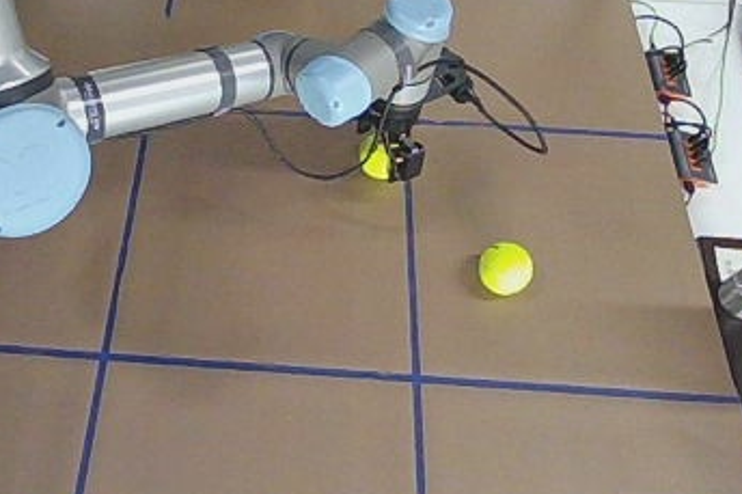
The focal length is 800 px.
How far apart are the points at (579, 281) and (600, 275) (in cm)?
3.2
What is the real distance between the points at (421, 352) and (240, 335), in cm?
23.5
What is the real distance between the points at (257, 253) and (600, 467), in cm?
49.2
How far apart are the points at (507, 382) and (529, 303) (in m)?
0.117
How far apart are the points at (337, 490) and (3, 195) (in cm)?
55.5
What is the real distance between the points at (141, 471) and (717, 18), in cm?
130.6
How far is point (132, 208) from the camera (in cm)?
115.0
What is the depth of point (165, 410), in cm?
98.2
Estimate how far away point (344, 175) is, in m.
1.178
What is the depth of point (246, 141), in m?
1.217
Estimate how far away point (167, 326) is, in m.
1.044
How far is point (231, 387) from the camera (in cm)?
99.8
